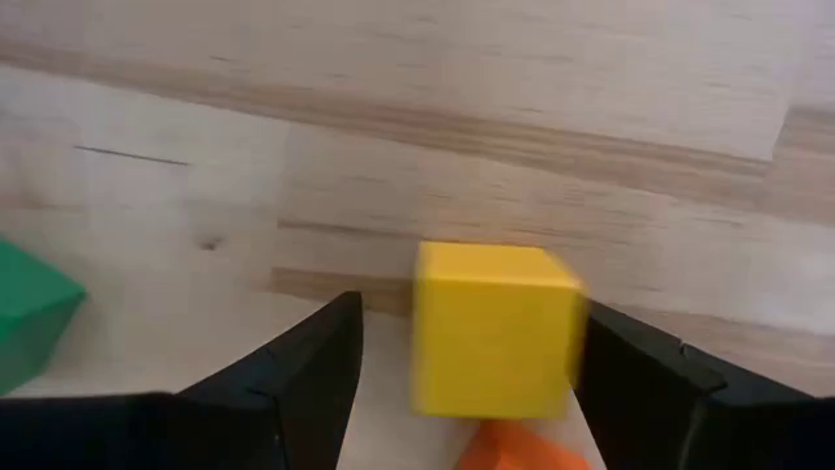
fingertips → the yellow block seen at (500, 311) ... 0.026 m
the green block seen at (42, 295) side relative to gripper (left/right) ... left
